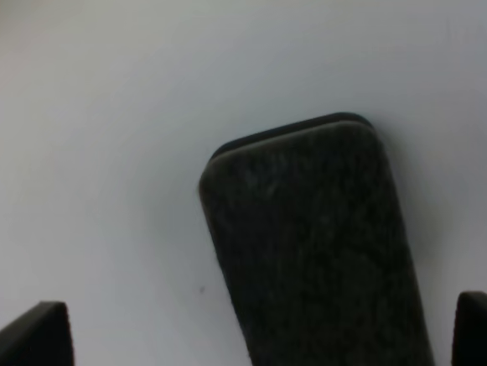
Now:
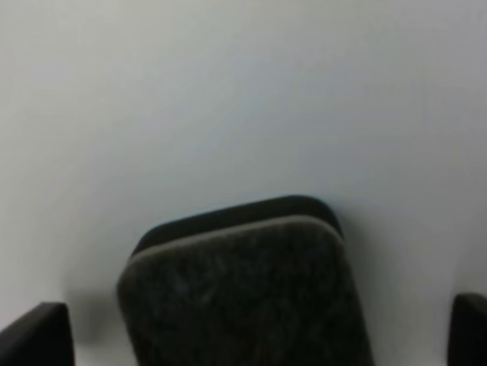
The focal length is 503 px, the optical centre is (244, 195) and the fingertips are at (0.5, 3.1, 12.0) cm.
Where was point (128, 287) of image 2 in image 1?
[208, 183]
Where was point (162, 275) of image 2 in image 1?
[235, 172]
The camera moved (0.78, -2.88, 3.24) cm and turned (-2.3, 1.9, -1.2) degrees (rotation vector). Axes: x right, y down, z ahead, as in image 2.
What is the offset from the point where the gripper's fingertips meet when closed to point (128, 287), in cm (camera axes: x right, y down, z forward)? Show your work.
In image 1: (208, 183)
Lens distortion: small
Corrected for the turn = (208, 183) rotated by (2.3, -1.9, 1.2) degrees = (192, 162)
Disparity in y = 162 - 287 = -125 px
Pixels from centre = 162 - 195 = -33 px
Depth = (focal length * move down - pixels from centre * move ahead) / disparity = (503 * (-2.88) - (-33) * 3.24) / (-125) = (-1448.64 - (-106.92)) / (-125) = -1341.72 / (-125) = 10.7 cm
Right of the camera = (x - centre x) * depth / focal length = (128 - 244) * 10.7 / 503 = -2.5 cm
Down from the camera = (y - centre y) * depth / focal length = (287 - 195) * 10.7 / 503 = 2.0 cm
Offset = (right, down, depth) - fingertips = (-2.5, 2.0, 10.7) - (0.5, 3.1, 12.0) = (-3.0, -1.1, -1.3) cm
If I closed now, would that point be between the fingertips? maybe
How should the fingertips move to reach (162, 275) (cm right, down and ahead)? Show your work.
In image 1: (235, 172)
Lens distortion: small
Corrected for the turn = (235, 172) rotated by (2.3, -1.9, 1.2) degrees = (219, 151)
Disparity in y = 151 - 275 = -124 px
Pixels from centre = 151 - 195 = -44 px
Depth = (focal length * move down - pixels from centre * move ahead) / disparity = (503 * (-2.88) - (-44) * 3.24) / (-124) = (-1448.64 - (-142.56)) / (-124) = -1306.08 / (-124) = 10.5 cm
Right of the camera = (x - centre x) * depth / focal length = (162 - 244) * 10.5 / 503 = -1.7 cm
Down from the camera = (y - centre y) * depth / focal length = (275 - 195) * 10.5 / 503 = 1.7 cm
Offset = (right, down, depth) - fingertips = (-1.7, 1.7, 10.5) - (0.5, 3.1, 12.0) = (-2.2, -1.4, -1.5) cm
If I closed now, would that point be between the fingertips? no
